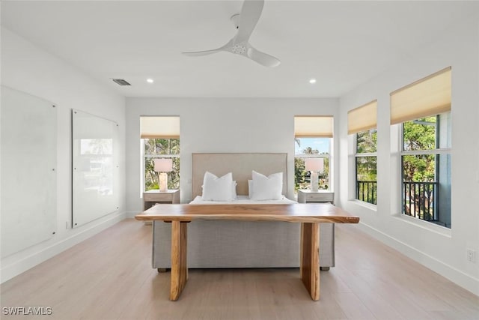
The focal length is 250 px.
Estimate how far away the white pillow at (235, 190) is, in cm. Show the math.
Edges: (234, 180), (234, 199)
Actual size ≈ 37.9 cm
Apparent size = 199 − 180 = 19 px
Distance from the camera = focal length × actual size / apparent size = 250 × 37.9 / 19 = 498.7 cm
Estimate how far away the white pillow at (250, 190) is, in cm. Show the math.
Edges: (250, 179), (250, 198)
Actual size ≈ 35.8 cm
Apparent size = 198 − 179 = 19 px
Distance from the camera = focal length × actual size / apparent size = 250 × 35.8 / 19 = 471.1 cm
